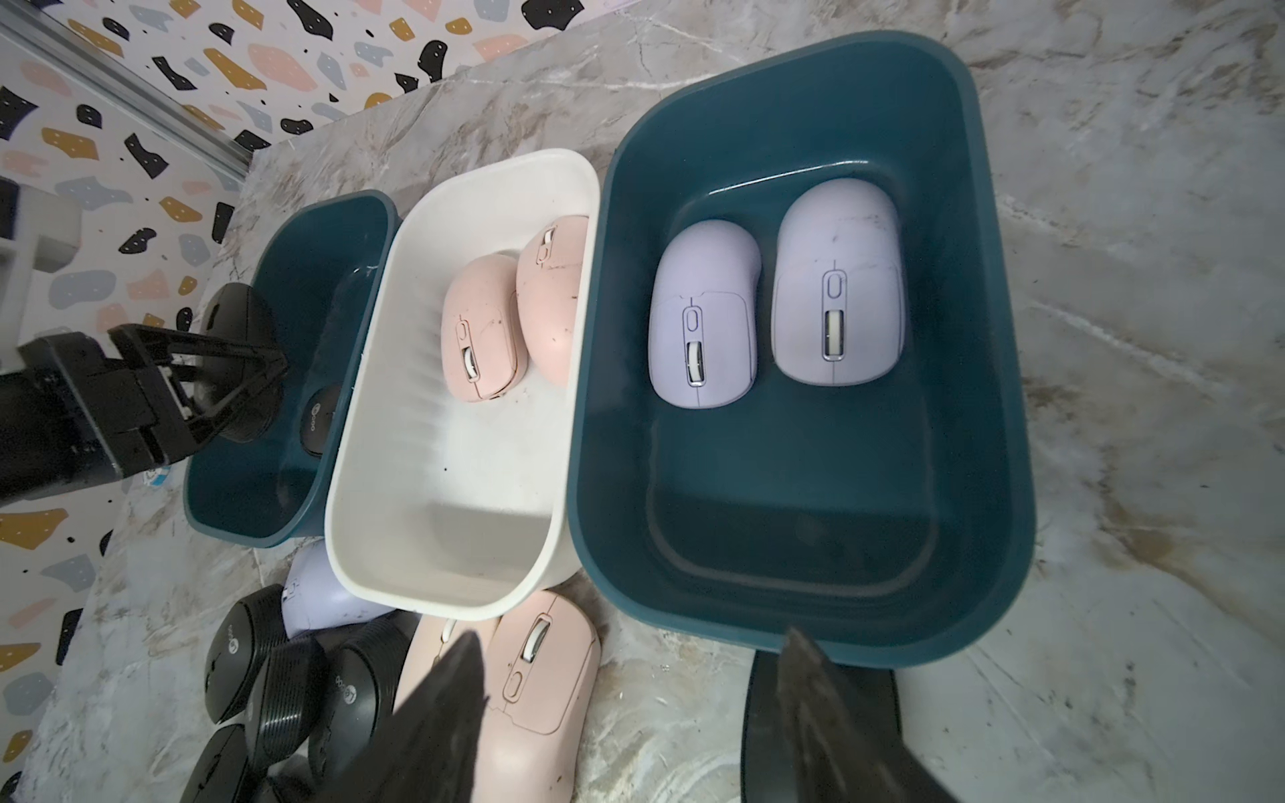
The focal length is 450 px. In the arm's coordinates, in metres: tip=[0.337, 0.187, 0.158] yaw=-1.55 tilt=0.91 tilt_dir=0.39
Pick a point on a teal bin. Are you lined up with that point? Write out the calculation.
Teal bin: pixel (836, 511)
Spot straight below the gripper: (723, 628)
Error right in the picture ≈ 0.041 m
Error up in the picture ≈ 0.044 m
Picture right, in the arm's axes = (cos(yaw), sin(yaw)) = (cos(-1.55), sin(-1.55)) = (0.021, -1.000)
Picture up, in the arm's axes = (-sin(yaw), cos(yaw)) = (1.000, 0.021)
Move = error right · picture right + error up · picture up = 0.041 · (0.021, -1.000) + 0.044 · (1.000, 0.021) = (0.045, -0.040) m
Target = tip + move = (0.337, 0.187) + (0.045, -0.040) = (0.382, 0.147) m
Distance to move = √(0.045² + (-0.040)²) = 0.060 m
Lined up (within 0.02 m)? 0.060 ≥ 0.02, so no
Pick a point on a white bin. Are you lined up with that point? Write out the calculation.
White bin: pixel (448, 537)
Spot straight below the gripper: (723, 628)
Error right in the picture ≈ -0.197 m
Error up in the picture ≈ 0.039 m
Picture right, in the arm's axes = (cos(yaw), sin(yaw)) = (cos(-1.55), sin(-1.55)) = (0.021, -1.000)
Picture up, in the arm's axes = (-sin(yaw), cos(yaw)) = (1.000, 0.021)
Move = error right · picture right + error up · picture up = -0.197 · (0.021, -1.000) + 0.039 · (1.000, 0.021) = (0.035, 0.198) m
Target = tip + move = (0.337, 0.187) + (0.035, 0.198) = (0.372, 0.385) m
Distance to move = √(0.035² + 0.198²) = 0.201 m
Lined up (within 0.02 m)? 0.201 ≥ 0.02, so no
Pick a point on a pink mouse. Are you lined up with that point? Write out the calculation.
Pink mouse: pixel (484, 349)
Spot straight below the gripper: (723, 628)
Error right in the picture ≈ -0.155 m
Error up in the picture ≈ 0.145 m
Picture right, in the arm's axes = (cos(yaw), sin(yaw)) = (cos(-1.55), sin(-1.55)) = (0.021, -1.000)
Picture up, in the arm's axes = (-sin(yaw), cos(yaw)) = (1.000, 0.021)
Move = error right · picture right + error up · picture up = -0.155 · (0.021, -1.000) + 0.145 · (1.000, 0.021) = (0.142, 0.158) m
Target = tip + move = (0.337, 0.187) + (0.142, 0.158) = (0.479, 0.345) m
Distance to move = √(0.142² + 0.158²) = 0.212 m
Lined up (within 0.02 m)? 0.212 ≥ 0.02, so no
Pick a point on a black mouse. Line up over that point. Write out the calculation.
Black mouse: pixel (318, 411)
Spot straight below the gripper: (723, 628)
Error right in the picture ≈ -0.307 m
Error up in the picture ≈ 0.125 m
Picture right, in the arm's axes = (cos(yaw), sin(yaw)) = (cos(-1.55), sin(-1.55)) = (0.021, -1.000)
Picture up, in the arm's axes = (-sin(yaw), cos(yaw)) = (1.000, 0.021)
Move = error right · picture right + error up · picture up = -0.307 · (0.021, -1.000) + 0.125 · (1.000, 0.021) = (0.119, 0.310) m
Target = tip + move = (0.337, 0.187) + (0.119, 0.310) = (0.456, 0.497) m
Distance to move = √(0.119² + 0.310²) = 0.332 m
Lined up before moving (within 0.02 m)? 0.332 ≥ 0.02, so no
